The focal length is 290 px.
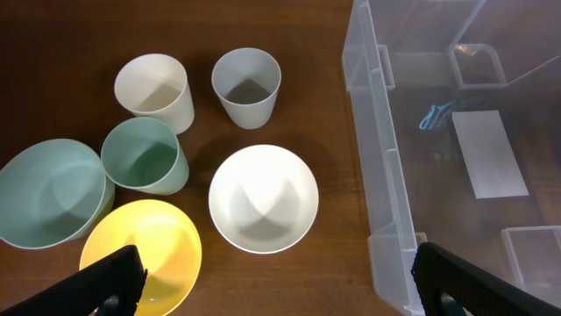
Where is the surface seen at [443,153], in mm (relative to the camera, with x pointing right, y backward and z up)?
(221, -387, 8)

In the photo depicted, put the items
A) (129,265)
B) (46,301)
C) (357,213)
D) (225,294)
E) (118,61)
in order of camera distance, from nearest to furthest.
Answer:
(46,301) → (129,265) → (225,294) → (357,213) → (118,61)

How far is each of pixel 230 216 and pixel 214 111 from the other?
14.7cm

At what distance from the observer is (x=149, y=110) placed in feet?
1.207

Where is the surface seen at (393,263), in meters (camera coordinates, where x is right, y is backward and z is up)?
(0.098, -0.248, -0.092)

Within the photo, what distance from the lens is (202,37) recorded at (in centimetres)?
43.7

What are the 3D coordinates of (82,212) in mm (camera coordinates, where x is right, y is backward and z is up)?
(-239, -339, -65)

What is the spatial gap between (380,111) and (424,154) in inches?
6.63

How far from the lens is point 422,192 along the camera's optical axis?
1.204 feet

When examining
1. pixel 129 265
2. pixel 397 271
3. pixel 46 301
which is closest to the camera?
pixel 46 301

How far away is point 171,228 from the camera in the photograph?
0.336 meters

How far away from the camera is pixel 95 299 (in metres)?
0.072

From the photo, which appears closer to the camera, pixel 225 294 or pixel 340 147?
pixel 225 294

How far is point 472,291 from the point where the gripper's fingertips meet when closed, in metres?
0.055

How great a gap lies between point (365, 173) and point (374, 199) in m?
0.045

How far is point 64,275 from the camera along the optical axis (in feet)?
1.046

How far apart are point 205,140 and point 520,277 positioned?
0.423 meters

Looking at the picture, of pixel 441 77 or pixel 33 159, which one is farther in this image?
pixel 441 77

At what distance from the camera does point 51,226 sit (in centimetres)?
32.9

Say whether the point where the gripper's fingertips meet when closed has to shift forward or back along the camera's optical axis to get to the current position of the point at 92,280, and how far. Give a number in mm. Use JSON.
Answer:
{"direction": "back", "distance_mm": 24}

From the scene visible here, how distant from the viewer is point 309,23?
0.455m

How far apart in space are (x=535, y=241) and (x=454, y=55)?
281 mm

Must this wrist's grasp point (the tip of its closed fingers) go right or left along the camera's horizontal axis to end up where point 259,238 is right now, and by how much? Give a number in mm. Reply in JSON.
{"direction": "left", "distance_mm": 25}

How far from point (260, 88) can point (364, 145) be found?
0.156 metres

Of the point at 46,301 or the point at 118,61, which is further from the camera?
the point at 118,61

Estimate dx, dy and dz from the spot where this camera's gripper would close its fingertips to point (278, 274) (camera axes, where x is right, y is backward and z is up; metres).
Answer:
(-0.003, -0.233, -0.100)

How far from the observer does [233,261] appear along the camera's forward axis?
1.087 feet
